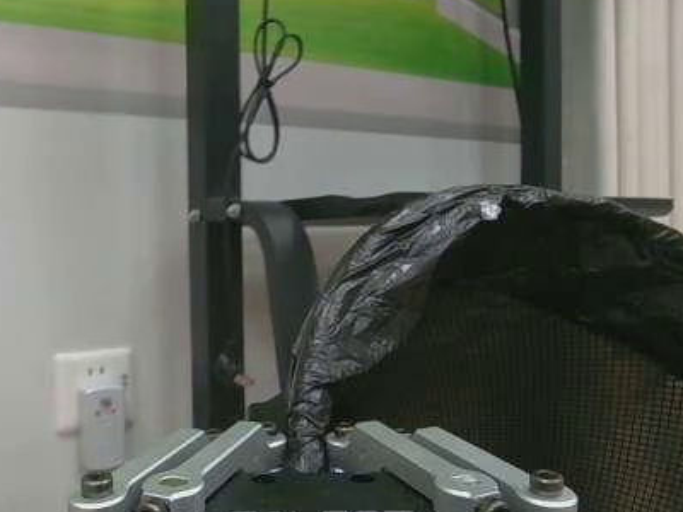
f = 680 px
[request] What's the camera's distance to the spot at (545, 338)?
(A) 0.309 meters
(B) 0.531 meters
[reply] A
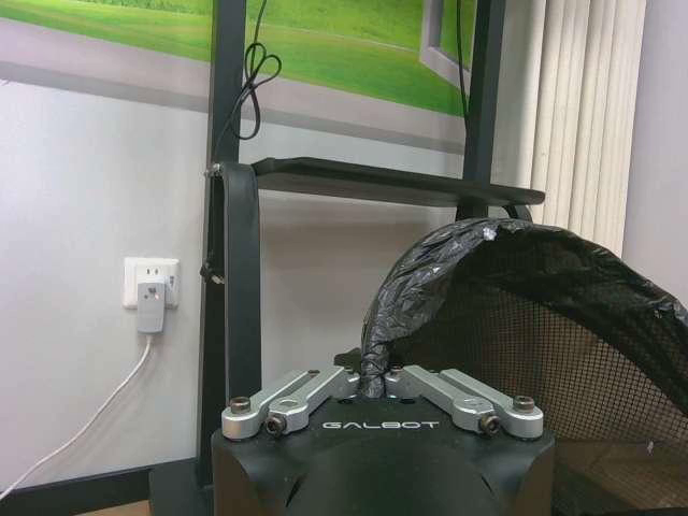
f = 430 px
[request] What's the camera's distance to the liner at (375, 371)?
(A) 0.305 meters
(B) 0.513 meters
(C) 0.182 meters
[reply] C
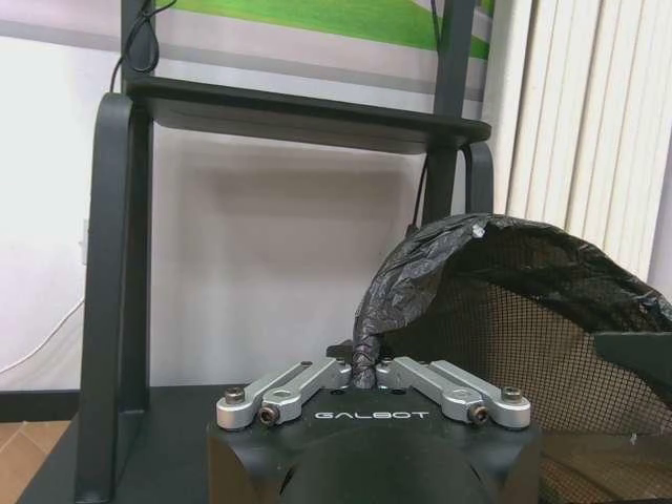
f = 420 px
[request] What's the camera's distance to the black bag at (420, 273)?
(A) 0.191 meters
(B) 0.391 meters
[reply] A
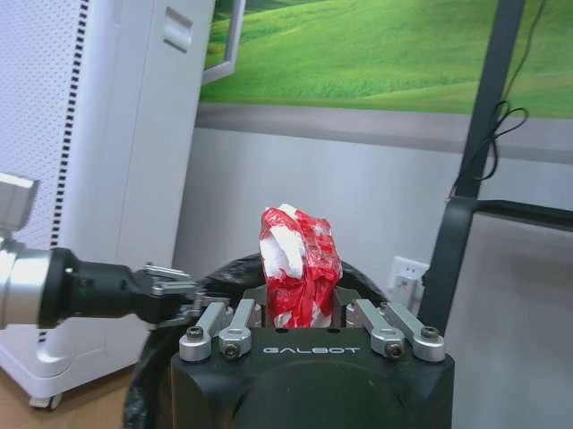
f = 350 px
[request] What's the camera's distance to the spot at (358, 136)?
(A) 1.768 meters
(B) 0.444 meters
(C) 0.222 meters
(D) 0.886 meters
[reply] D
